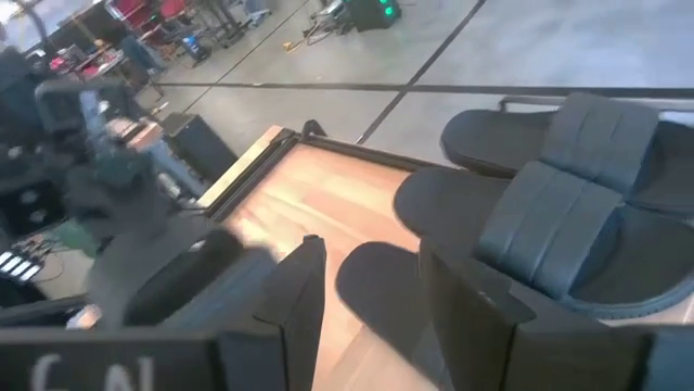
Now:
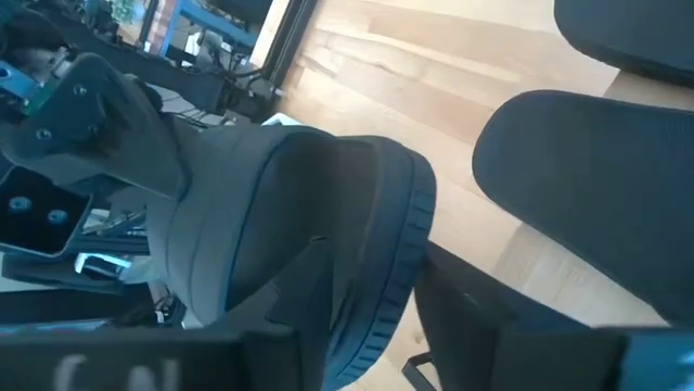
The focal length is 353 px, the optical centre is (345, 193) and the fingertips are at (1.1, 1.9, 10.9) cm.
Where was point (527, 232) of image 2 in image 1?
[365, 332]
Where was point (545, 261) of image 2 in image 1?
[373, 349]
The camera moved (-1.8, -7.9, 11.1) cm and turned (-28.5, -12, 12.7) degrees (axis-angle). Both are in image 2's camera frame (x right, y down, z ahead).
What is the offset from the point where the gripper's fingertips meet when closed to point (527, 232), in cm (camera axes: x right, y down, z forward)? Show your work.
In image 1: (365, 332)
Lens distortion: small
Without the rotation = (365, 332) rotated by (28.5, 12, -12.7) degrees = (449, 136)
Parallax in y = 136 - 232 = -96 px
Pixels from centre = 136 - 193 = -57 px
Depth = (focal length × move down - pixels from centre × move ahead) / parallax = (353 × (-7.9) - (-57) × 11.1) / (-96) = (-2788.7 - (-632.7)) / (-96) = -2156 / (-96) = 22.5 cm
Right of the camera = (x - centre x) × depth / focal length = (527 - 345) × 22.5 / 353 = 11.6 cm
Down from the camera = (y - centre y) × depth / focal length = (232 - 193) × 22.5 / 353 = 2.5 cm
From the fingertips = (right, down, depth) - fingertips = (11.6, 2.5, 22.5) - (1.1, 1.9, 10.9) = (10.5, 0.6, 11.6) cm
If I closed now, would that point be between the fingertips? no
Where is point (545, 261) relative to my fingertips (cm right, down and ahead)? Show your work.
In image 1: (373, 349)
Lens distortion: small
Without the rotation = (373, 349) rotated by (28.5, 12, -12.7) degrees = (459, 150)
Parallax in y = 150 - 261 = -111 px
Pixels from centre = 150 - 193 = -43 px
Depth = (focal length × move down - pixels from centre × move ahead) / parallax = (353 × (-7.9) - (-43) × 11.1) / (-111) = (-2788.7 - (-477.3)) / (-111) = -2311.4 / (-111) = 20.8 cm
Right of the camera = (x - centre x) × depth / focal length = (545 - 345) × 20.8 / 353 = 11.8 cm
Down from the camera = (y - centre y) × depth / focal length = (261 - 193) × 20.8 / 353 = 4.0 cm
From the fingertips = (right, down, depth) - fingertips = (11.8, 4.0, 20.8) - (1.1, 1.9, 10.9) = (10.7, 2.1, 9.9) cm
If I closed now, would that point be between the fingertips? no
